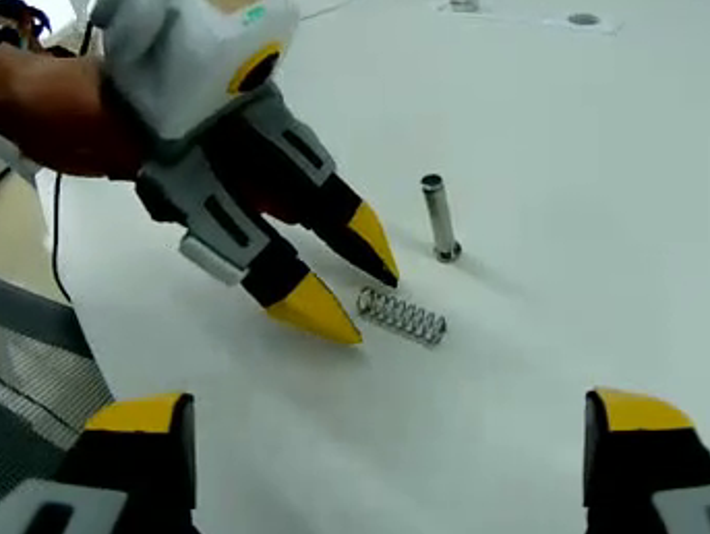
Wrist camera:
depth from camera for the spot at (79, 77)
16.3 centimeters.
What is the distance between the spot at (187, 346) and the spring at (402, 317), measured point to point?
14.7 centimeters.
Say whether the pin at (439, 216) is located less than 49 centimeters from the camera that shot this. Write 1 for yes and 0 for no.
1
